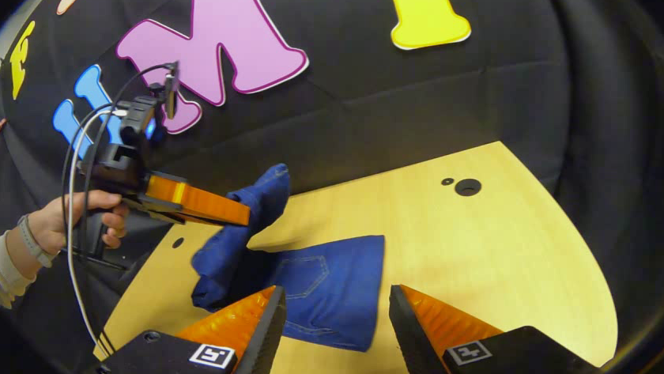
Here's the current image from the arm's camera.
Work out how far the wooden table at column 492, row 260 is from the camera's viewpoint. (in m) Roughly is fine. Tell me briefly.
Roughly 0.30 m from the viewpoint.
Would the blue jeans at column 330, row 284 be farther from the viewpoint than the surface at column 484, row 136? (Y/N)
N.
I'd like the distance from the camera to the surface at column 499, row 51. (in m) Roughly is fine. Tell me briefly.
Looks like 0.35 m.
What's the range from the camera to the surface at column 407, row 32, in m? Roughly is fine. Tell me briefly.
Depth: 0.35 m.
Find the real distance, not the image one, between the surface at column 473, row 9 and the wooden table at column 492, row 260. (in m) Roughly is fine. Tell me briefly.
My estimate is 0.49 m.
